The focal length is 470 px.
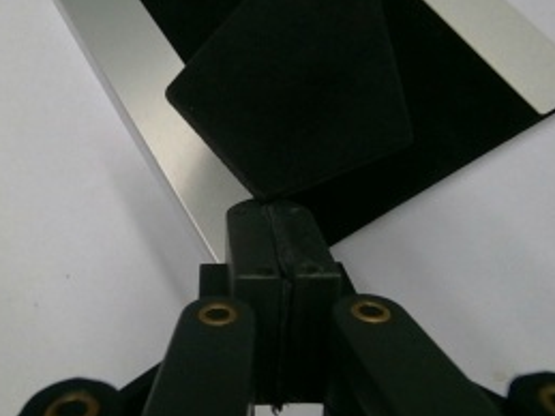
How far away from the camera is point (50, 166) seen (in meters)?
0.16

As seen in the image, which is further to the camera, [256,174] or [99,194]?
[99,194]

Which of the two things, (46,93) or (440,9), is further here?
(440,9)

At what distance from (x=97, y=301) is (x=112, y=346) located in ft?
0.05

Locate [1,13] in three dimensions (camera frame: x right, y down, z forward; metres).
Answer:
(-0.120, -0.085, 0.189)

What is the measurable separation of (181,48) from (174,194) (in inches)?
2.49

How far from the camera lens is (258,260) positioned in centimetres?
8.2

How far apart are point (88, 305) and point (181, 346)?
98mm

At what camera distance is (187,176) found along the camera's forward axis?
6.54 inches

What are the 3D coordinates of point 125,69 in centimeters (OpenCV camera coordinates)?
(-6.1, -5.6, 18.1)

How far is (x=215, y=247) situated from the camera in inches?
6.17

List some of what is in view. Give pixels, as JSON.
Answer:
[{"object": "thin black card", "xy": [296, 76]}]

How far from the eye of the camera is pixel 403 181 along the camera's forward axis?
17.1 centimetres

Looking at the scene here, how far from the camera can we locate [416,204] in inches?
6.72

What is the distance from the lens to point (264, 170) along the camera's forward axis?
0.10 metres

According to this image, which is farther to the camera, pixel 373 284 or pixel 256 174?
pixel 373 284

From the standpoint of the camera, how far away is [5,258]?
15.0cm
